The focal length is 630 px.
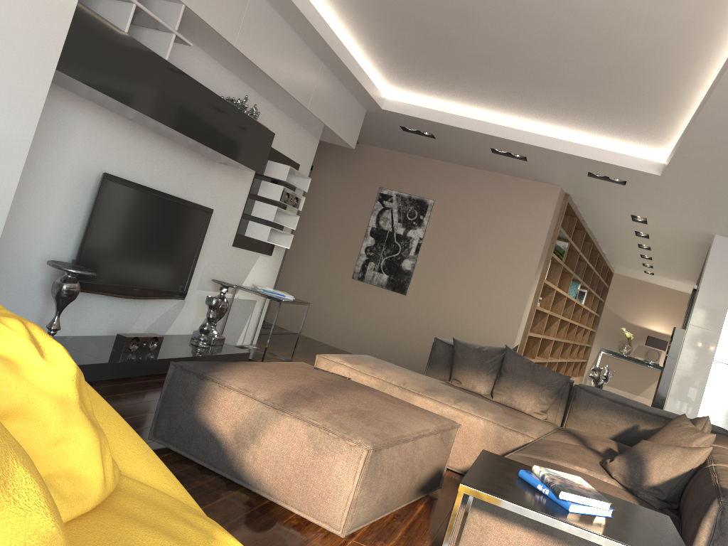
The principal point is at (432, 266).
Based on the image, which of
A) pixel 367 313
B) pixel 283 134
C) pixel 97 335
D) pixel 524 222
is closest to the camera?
pixel 97 335

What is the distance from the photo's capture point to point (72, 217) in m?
3.54

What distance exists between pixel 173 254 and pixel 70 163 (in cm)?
101

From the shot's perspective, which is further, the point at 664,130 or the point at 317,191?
the point at 317,191

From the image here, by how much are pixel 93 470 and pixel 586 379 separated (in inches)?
514

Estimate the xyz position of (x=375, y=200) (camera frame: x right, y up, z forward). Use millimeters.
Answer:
(-698, 807, 7656)

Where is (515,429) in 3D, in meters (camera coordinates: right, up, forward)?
(0.47, -0.94, 3.61)

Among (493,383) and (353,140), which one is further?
(353,140)

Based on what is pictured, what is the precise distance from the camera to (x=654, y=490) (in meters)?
2.70

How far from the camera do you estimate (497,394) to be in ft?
13.5

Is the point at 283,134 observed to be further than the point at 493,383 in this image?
Yes

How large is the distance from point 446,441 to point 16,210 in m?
2.47

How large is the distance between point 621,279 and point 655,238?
545 centimetres

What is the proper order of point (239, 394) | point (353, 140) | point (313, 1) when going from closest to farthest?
point (239, 394) < point (313, 1) < point (353, 140)

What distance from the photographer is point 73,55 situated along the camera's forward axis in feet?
9.20

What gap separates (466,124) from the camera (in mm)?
5704

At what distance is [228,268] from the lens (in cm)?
525

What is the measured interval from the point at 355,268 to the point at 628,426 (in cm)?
432

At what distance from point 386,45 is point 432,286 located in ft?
10.3

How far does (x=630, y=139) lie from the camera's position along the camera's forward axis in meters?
5.22

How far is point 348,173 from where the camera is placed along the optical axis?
785cm

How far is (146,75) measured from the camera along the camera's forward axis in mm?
3254

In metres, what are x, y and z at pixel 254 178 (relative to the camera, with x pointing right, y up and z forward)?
(-1.48, 0.74, 5.22)
